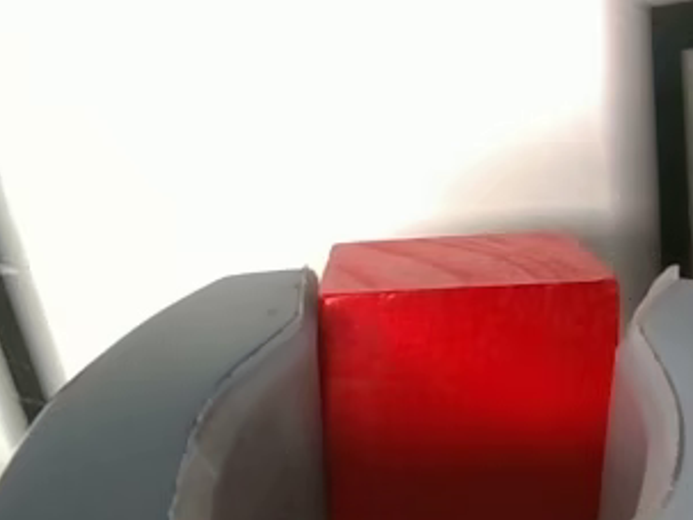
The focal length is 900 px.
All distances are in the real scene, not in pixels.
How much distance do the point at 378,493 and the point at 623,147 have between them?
0.129 m

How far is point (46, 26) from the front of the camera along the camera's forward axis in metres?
0.234

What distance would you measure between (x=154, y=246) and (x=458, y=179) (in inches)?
3.34

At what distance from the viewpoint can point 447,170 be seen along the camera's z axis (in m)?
0.224

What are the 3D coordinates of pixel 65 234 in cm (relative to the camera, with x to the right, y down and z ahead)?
(-7.9, -0.7, 25.1)

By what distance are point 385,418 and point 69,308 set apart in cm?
16.9

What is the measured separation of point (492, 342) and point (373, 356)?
0.048 ft

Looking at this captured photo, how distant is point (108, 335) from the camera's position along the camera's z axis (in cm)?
25.8

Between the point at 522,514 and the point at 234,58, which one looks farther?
the point at 234,58

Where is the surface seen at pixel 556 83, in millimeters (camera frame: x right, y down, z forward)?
(48, -40, 213)

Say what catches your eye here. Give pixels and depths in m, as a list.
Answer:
- red cube (465,392): 0.111 m

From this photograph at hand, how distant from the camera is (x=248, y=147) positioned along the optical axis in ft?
0.764

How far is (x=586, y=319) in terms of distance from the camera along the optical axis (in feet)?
0.357

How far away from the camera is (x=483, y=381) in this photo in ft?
0.363

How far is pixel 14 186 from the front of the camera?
24.9cm

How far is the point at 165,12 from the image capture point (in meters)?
0.227

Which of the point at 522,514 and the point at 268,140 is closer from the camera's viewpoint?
the point at 522,514

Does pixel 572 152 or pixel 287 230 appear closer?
pixel 572 152
